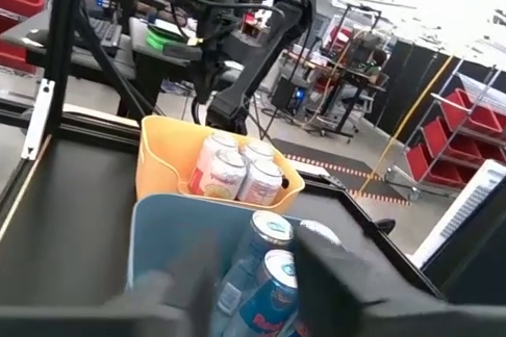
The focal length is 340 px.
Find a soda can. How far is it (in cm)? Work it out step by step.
Pixel: (220, 140)
Opposite edges: (191, 174), (230, 134)
Size in pixels = sqrt((230 - 191)^2 + (174 - 134)^2) = 56 px
Actual size ≈ 9.7 cm
Distance from the camera = focal length * actual size / size in pixels = 340 * 9.7 / 56 = 58.9 cm
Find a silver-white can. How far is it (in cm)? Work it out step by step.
Pixel: (220, 180)
Opposite edges: (207, 167), (242, 183)
Size in pixels = sqrt((242 - 207)^2 + (183 - 167)^2) = 38 px
Actual size ≈ 6.2 cm
Distance from the camera = focal length * actual size / size in pixels = 340 * 6.2 / 38 = 55.5 cm
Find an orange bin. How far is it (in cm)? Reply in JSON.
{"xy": [174, 137], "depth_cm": 60.2}
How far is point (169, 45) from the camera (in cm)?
52.4
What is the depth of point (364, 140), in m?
5.293
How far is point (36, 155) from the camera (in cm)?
58.6
